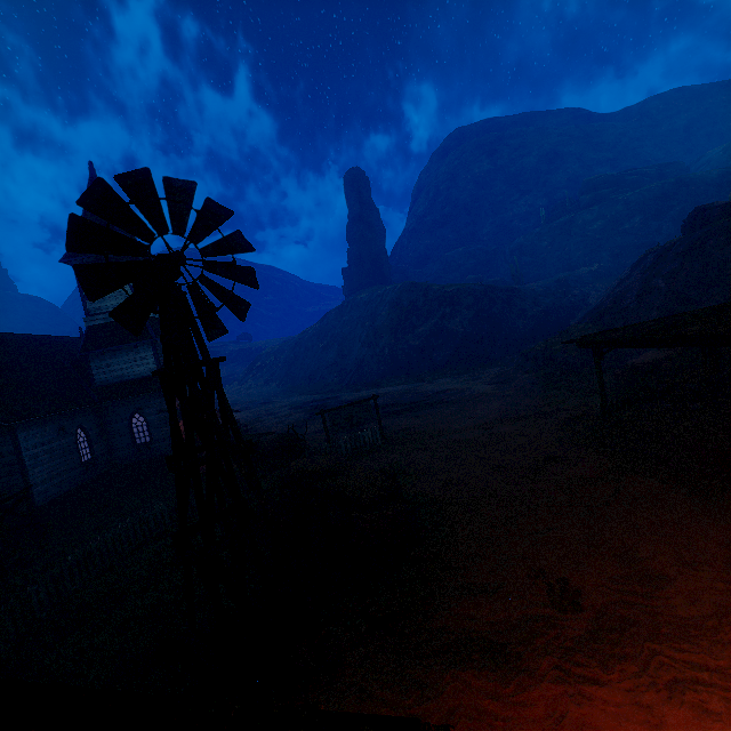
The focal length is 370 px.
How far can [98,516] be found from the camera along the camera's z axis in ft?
53.2

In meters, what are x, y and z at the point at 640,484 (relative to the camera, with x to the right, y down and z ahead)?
(7.13, 3.10, 9.49)

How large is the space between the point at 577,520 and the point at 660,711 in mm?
4416

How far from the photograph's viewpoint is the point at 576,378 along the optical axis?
22.7 m

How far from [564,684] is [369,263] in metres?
78.7

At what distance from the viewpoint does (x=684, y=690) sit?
15.0 feet

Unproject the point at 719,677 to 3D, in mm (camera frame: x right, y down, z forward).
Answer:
(4462, 3943, 4613)

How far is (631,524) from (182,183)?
36.5 feet

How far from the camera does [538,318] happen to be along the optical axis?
4250cm

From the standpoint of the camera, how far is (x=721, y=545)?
6824mm

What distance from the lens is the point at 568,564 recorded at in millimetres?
7164

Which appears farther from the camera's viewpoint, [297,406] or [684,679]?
[297,406]

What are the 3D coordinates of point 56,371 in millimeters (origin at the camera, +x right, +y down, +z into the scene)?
(-18320, 372, 21672)

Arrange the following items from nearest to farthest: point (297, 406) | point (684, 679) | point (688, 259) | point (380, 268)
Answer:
point (684, 679)
point (688, 259)
point (297, 406)
point (380, 268)

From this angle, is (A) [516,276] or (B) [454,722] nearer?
(B) [454,722]

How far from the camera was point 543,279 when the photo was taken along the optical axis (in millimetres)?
64250

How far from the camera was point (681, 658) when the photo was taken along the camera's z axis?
16.3 ft

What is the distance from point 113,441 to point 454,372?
98.3ft

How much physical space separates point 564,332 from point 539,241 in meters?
47.0

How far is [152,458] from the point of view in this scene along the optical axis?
22.2 m

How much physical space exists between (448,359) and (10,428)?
118 ft

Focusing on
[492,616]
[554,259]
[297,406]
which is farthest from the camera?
[554,259]

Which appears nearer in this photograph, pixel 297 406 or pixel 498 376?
pixel 498 376
